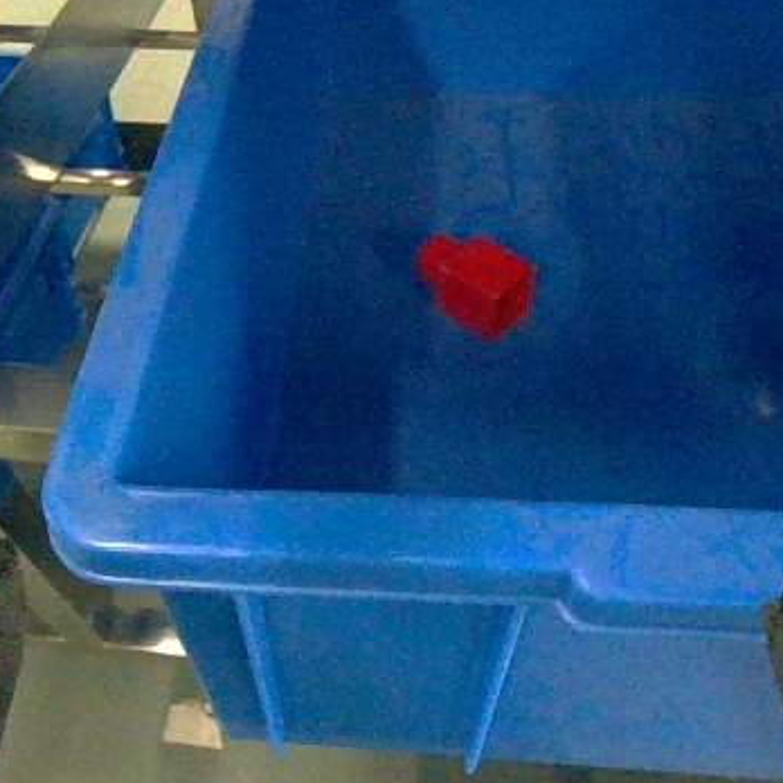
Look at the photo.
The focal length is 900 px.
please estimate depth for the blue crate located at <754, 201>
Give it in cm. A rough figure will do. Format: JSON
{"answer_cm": 54}

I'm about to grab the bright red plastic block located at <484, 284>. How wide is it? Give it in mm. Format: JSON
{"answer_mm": 43}

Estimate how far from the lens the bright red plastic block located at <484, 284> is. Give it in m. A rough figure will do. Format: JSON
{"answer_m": 0.45}

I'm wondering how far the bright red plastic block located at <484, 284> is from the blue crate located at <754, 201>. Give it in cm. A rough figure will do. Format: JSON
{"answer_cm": 21}

